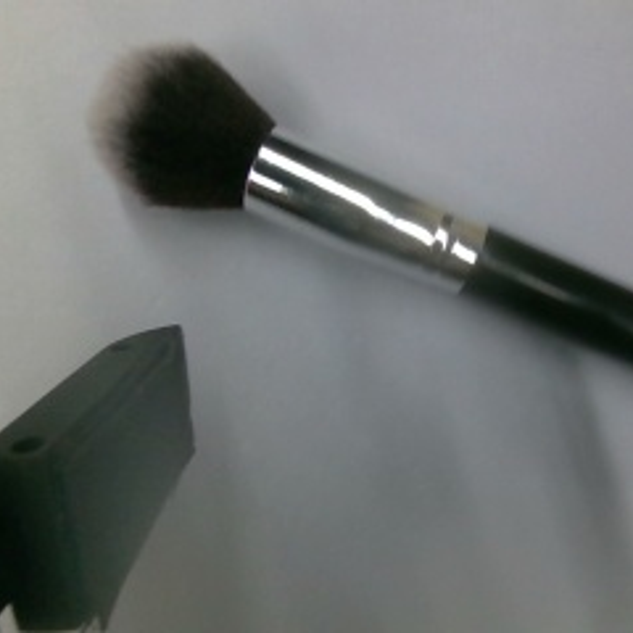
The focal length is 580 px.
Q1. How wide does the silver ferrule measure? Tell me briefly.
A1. The true width of the silver ferrule is 14 mm.

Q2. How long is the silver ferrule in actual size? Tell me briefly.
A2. Measured along its longest side, the silver ferrule is about 51 mm.

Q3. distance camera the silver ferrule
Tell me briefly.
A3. From the viewpoint of this photo, the silver ferrule is 120 mm away.

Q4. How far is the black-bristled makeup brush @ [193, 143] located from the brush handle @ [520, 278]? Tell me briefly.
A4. The distance from the black-bristled makeup brush @ [193, 143] to the brush handle @ [520, 278] is 73 mm.

